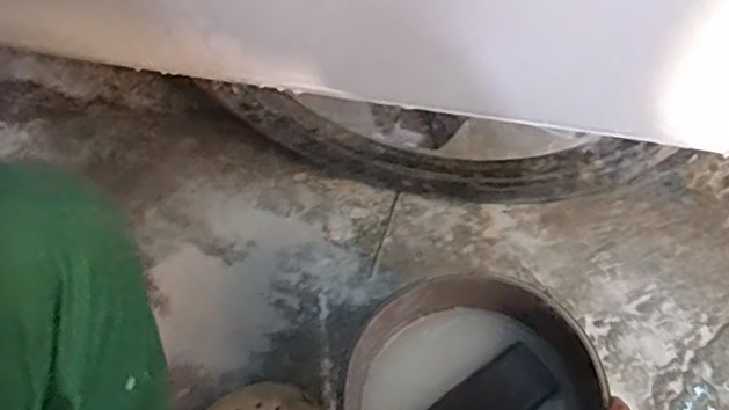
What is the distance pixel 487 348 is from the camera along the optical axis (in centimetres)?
65.9

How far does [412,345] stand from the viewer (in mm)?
679

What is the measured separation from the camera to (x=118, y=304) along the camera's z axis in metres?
0.480

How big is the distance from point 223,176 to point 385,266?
28.4cm

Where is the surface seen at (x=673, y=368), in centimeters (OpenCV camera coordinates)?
(37.0, 19.6, 80.7)

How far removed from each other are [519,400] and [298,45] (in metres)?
0.373

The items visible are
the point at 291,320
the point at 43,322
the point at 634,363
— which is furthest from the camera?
the point at 291,320

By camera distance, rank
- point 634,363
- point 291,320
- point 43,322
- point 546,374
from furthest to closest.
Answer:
point 291,320, point 634,363, point 546,374, point 43,322

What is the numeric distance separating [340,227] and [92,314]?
0.521 metres

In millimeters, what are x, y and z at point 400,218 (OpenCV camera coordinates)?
(50, 19, 951)

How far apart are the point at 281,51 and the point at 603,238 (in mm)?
535

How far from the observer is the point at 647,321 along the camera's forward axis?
83.6cm

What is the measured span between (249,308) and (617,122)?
55.5cm

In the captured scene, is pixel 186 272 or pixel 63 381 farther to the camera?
pixel 186 272

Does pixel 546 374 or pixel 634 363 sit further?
pixel 634 363

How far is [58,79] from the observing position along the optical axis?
1.163 metres

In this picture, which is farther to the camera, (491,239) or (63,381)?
(491,239)

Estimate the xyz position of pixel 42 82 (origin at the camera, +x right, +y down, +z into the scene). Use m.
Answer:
(-0.538, -0.204, 1.166)

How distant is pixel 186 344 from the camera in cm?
89.9

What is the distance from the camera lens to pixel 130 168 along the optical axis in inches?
41.77

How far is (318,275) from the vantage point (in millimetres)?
928

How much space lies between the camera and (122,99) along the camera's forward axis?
112.6 centimetres

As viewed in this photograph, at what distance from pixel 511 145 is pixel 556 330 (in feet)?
0.734
